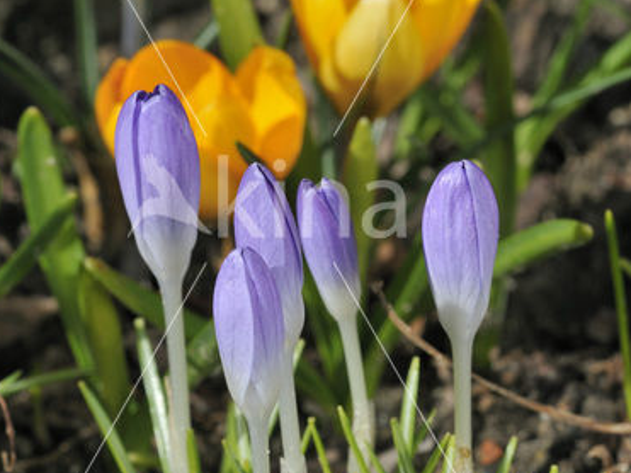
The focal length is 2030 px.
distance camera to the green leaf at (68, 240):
18 inches
